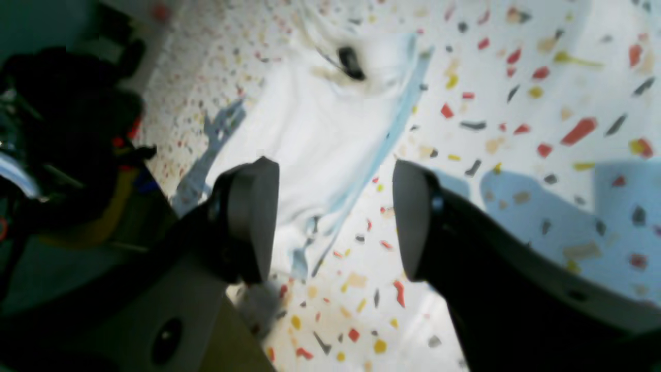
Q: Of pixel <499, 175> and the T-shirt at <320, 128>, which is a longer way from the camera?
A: the T-shirt at <320, 128>
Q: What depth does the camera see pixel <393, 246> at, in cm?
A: 24.1 centimetres
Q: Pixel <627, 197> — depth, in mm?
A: 166 millimetres
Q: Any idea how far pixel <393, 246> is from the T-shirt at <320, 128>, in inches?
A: 5.8 inches
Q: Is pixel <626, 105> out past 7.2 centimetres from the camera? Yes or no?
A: yes
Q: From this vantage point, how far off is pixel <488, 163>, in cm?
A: 20.9 centimetres
